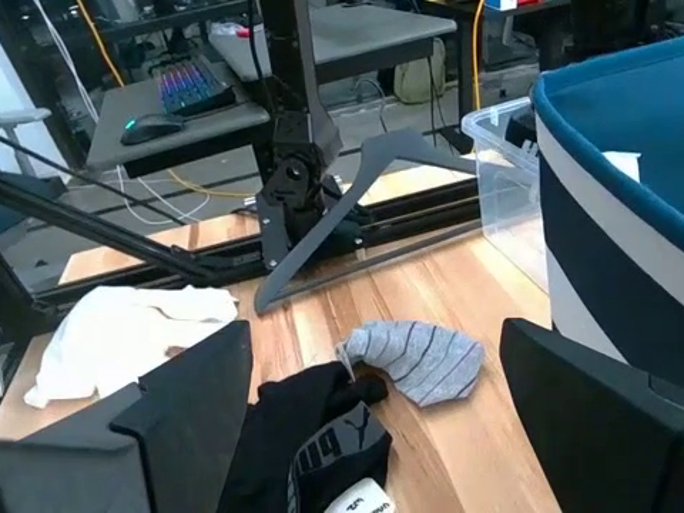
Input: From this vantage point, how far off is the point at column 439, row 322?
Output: Roughly 46.1 centimetres
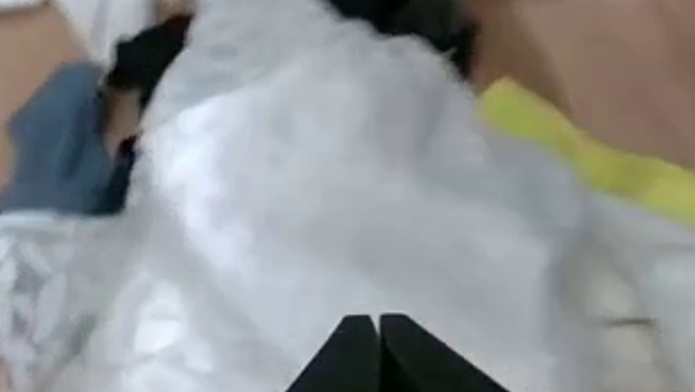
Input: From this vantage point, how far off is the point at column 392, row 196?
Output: Roughly 24.5 centimetres
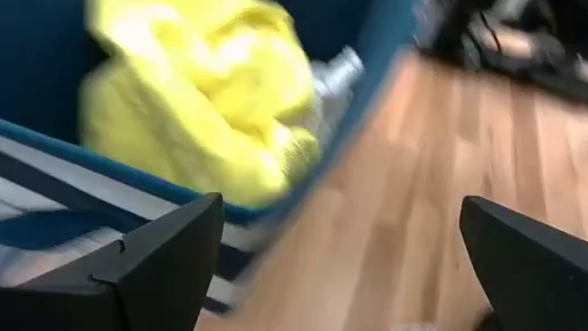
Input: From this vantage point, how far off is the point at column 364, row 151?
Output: Roughly 51.9 centimetres
